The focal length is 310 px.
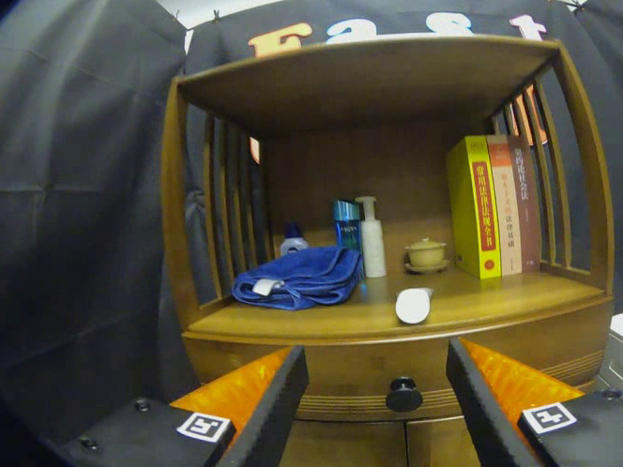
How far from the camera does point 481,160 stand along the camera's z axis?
46.1cm

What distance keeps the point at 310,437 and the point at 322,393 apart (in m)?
0.10

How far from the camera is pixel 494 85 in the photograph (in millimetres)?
421

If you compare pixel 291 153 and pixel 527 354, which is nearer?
pixel 527 354

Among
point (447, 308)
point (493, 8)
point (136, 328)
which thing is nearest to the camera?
point (447, 308)

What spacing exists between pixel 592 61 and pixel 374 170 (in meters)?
1.42

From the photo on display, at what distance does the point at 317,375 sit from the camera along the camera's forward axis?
1.107 ft

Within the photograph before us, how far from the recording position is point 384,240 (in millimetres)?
679

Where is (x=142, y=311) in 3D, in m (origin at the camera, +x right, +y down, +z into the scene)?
(-0.542, 0.276, 0.828)

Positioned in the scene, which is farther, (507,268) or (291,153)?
(291,153)

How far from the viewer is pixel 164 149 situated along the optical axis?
389 millimetres

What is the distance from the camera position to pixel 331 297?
1.511ft

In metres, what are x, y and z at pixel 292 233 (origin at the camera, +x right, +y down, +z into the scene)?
(-0.044, -0.001, 0.695)

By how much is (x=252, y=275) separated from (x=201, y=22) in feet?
5.22

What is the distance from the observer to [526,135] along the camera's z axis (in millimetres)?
442

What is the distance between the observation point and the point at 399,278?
60.1 cm

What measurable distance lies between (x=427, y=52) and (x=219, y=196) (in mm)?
444

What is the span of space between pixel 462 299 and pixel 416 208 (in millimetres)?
324

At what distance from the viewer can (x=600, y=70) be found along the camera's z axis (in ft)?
2.47

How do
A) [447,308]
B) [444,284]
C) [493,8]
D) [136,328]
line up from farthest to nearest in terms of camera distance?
1. [493,8]
2. [136,328]
3. [444,284]
4. [447,308]

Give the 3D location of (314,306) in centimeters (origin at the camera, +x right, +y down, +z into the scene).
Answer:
(0.2, 12.8, 46.2)

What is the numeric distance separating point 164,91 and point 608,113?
6.295 ft
